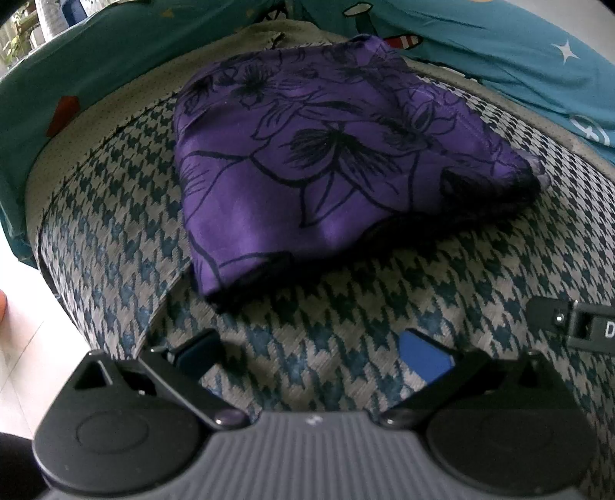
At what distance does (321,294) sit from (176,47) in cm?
39.9

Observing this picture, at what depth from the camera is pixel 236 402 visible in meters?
0.135

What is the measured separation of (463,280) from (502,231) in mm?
67

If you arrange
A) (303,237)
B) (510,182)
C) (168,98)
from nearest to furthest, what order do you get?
1. (303,237)
2. (510,182)
3. (168,98)

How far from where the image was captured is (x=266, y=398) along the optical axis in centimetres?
13.6

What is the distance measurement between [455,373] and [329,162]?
126 millimetres

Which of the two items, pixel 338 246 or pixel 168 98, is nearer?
pixel 338 246

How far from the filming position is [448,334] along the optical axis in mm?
150

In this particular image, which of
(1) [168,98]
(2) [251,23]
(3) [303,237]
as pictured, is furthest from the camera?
(2) [251,23]

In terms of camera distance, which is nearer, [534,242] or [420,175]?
[420,175]

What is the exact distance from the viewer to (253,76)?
205mm

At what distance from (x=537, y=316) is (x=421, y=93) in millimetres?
207

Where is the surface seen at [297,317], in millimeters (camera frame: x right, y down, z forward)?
(-9, 30, 159)

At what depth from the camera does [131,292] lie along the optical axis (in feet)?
0.530

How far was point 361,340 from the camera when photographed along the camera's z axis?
152mm

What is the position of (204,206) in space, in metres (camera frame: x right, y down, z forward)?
(-0.061, -0.032, 0.150)

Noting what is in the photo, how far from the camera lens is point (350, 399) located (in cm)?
13.5

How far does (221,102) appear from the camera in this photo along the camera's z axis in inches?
7.20

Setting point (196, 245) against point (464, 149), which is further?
point (464, 149)

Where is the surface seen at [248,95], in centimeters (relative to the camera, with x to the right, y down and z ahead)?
(-5.1, -13.0, 19.2)

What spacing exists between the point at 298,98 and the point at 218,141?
7.3cm

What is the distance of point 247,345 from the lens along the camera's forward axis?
0.493 ft

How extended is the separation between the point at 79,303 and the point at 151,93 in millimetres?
280
